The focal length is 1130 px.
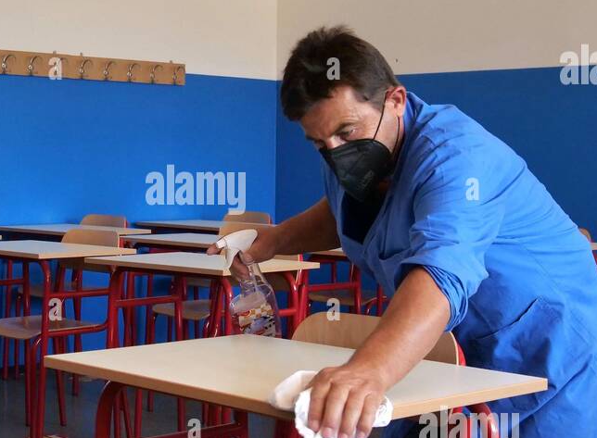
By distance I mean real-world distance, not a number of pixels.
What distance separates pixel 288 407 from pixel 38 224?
4835mm

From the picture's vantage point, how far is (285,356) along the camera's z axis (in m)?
2.10

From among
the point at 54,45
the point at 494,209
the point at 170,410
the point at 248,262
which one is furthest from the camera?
the point at 54,45

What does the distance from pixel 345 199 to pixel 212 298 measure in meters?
2.19

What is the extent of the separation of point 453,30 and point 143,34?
1.85 metres

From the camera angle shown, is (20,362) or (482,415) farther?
(20,362)

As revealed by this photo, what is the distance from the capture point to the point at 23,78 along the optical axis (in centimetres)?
614

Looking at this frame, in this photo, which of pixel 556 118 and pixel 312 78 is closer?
pixel 312 78

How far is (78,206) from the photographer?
253 inches

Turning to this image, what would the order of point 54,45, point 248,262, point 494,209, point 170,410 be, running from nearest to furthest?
point 494,209 < point 248,262 < point 170,410 < point 54,45

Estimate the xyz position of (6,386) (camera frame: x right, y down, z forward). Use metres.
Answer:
(-1.49, 0.86, 5.67)

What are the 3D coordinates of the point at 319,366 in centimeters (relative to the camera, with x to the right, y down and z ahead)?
(4, 26, 199)

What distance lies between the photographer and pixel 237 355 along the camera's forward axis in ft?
6.94

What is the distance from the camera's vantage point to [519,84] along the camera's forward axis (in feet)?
21.3

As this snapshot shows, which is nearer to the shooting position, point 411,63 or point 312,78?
point 312,78

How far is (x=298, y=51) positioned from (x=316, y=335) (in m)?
0.73

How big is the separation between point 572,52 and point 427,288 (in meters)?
4.95

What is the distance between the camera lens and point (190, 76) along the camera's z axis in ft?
23.2

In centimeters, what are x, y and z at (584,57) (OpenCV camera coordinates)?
(153, -87, 626)

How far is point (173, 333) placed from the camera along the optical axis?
5.68 m

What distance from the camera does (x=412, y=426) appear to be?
6.81ft

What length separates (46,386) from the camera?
19.0ft

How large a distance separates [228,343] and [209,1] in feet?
17.0
